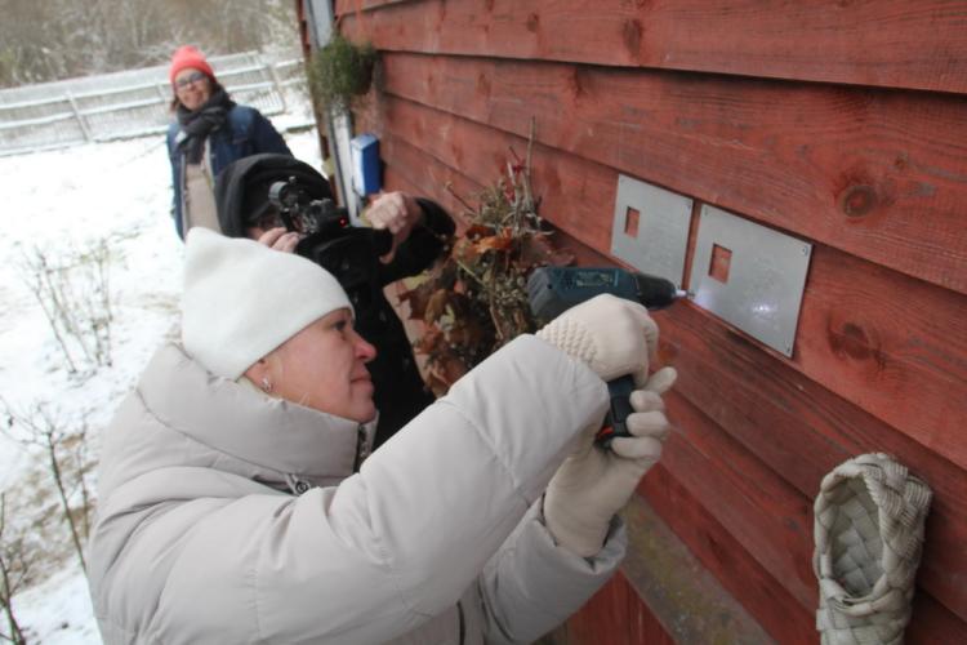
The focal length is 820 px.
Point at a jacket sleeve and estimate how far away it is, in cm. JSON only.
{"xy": [540, 581], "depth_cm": 88.5}
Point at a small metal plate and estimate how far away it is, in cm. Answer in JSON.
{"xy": [749, 276], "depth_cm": 85.8}
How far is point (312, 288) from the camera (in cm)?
88.3
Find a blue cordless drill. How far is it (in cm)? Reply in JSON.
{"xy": [586, 288], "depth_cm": 87.0}
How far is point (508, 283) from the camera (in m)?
1.238
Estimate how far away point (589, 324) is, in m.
0.739
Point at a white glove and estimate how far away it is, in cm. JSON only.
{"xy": [606, 472], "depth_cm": 81.7}
